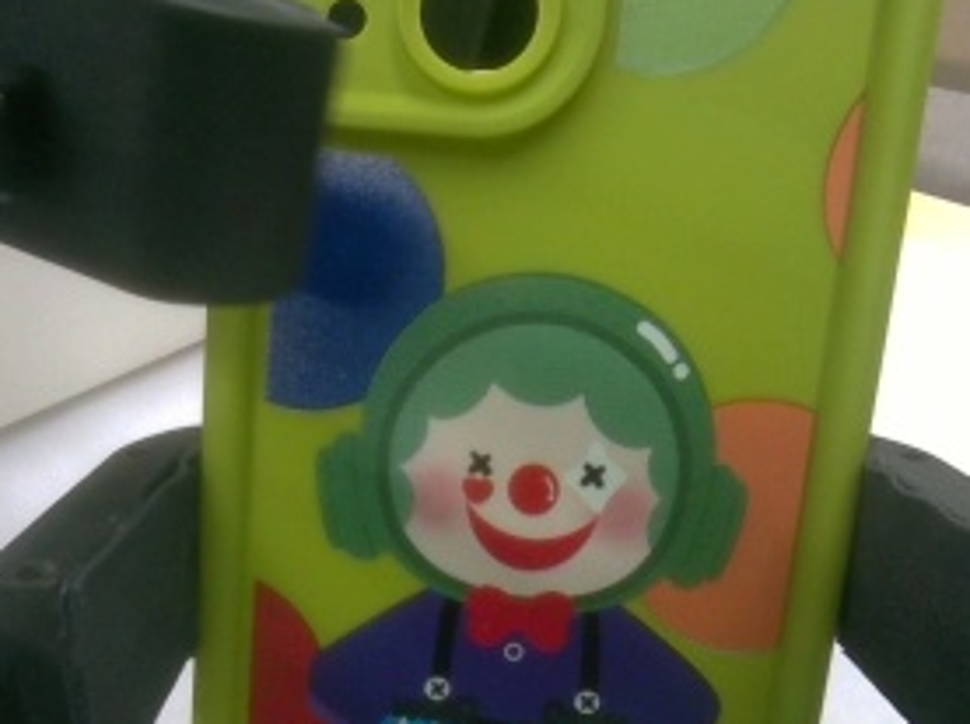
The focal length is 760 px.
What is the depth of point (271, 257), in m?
0.061
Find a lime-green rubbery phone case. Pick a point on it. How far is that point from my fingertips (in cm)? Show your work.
Where the fingertips would meet: pixel (504, 456), depth ≈ 11.2 cm
Lime-green rubbery phone case: pixel (541, 414), depth ≈ 7.8 cm
Ahead = object depth - fingertip depth = 7.8 - 11.2 = -3.4 cm
Right of the fingertips ≈ 0.1 cm
Down from the fingertips ≈ -0.6 cm
Total distance = √(ahead² + right² + down²) = √((-3.4)² + 0.1² + (-0.6)²) = 3.5 cm
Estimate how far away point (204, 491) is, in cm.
8.0
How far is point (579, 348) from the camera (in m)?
0.077
